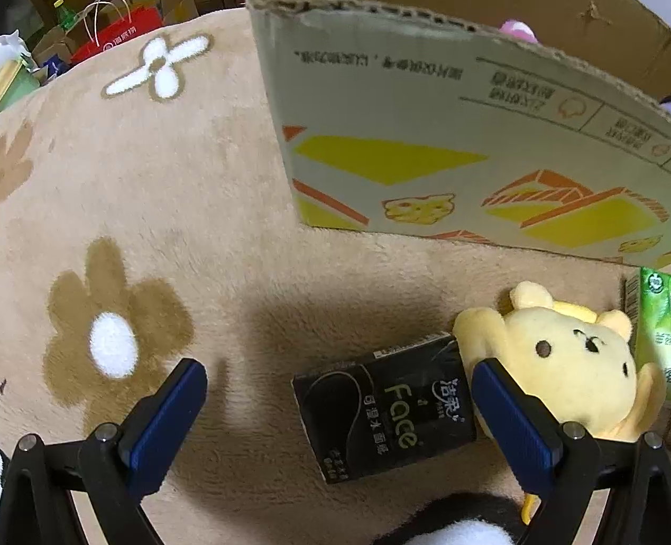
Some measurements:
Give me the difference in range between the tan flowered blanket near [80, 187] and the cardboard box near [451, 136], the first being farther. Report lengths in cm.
8.7
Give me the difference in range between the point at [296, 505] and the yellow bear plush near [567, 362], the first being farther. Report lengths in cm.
2.6
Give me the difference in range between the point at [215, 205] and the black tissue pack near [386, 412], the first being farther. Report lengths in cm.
4.5
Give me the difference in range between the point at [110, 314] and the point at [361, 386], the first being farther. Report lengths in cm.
3.0
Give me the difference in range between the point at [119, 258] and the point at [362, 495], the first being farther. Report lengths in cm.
3.1
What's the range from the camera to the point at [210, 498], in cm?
11.7
